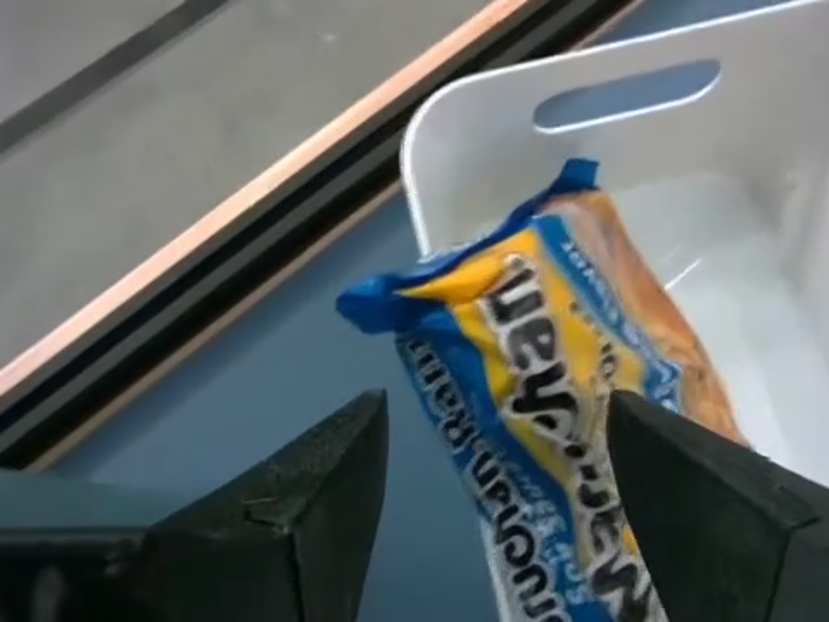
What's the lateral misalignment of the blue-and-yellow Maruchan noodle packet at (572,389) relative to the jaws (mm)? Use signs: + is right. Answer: +15
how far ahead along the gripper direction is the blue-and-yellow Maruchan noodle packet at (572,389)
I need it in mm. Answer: 7
